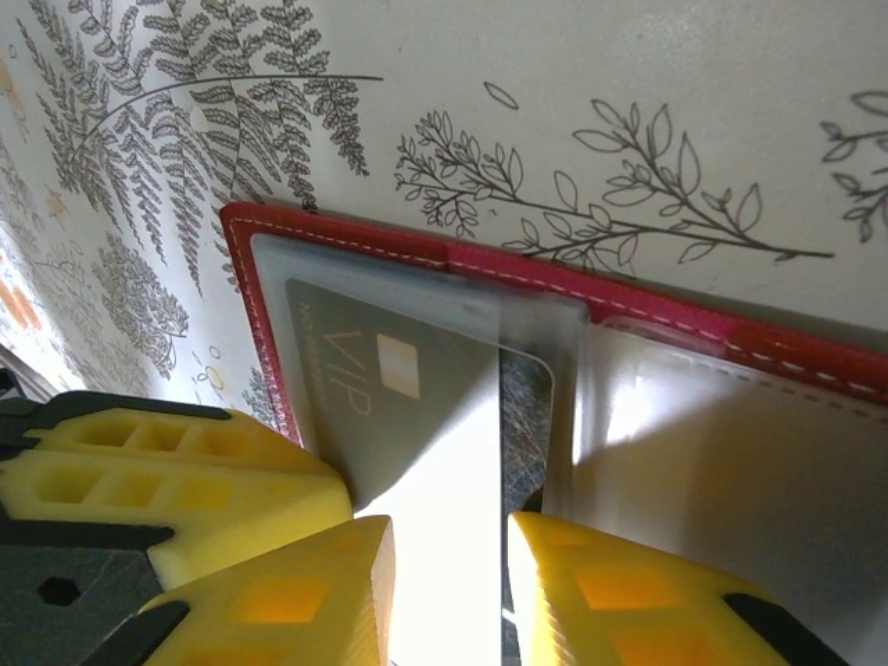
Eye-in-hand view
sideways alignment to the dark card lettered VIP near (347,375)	left by 2.1 centimetres
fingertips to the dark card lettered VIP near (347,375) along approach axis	2.5 centimetres
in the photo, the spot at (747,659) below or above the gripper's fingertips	below
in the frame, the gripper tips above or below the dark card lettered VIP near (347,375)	below
